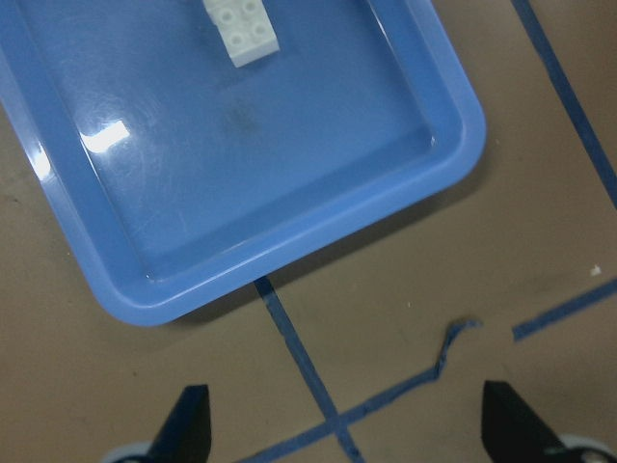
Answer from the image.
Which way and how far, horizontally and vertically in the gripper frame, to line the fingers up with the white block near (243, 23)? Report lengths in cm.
left by 5.4 cm and up by 17.3 cm
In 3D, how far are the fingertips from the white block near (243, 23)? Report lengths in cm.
roughly 23.0 cm
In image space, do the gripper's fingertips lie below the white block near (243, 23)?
yes
